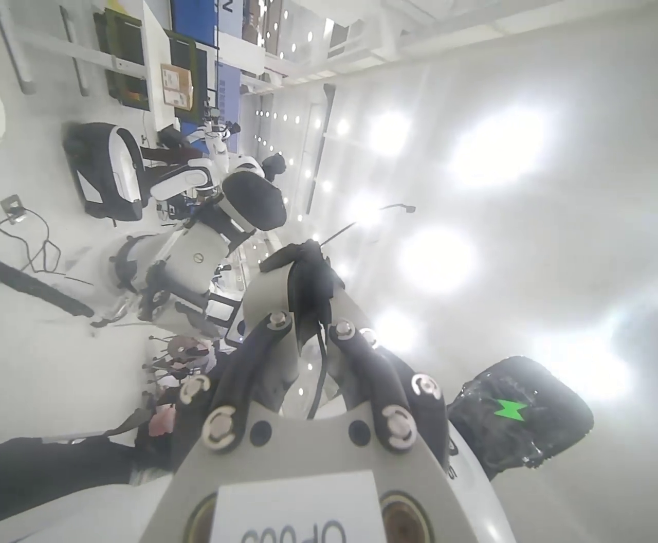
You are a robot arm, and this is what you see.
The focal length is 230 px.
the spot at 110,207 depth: 178 cm.
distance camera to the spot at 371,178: 658 cm.
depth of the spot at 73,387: 166 cm.
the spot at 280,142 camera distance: 912 cm.
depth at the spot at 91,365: 191 cm.
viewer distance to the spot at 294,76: 796 cm.
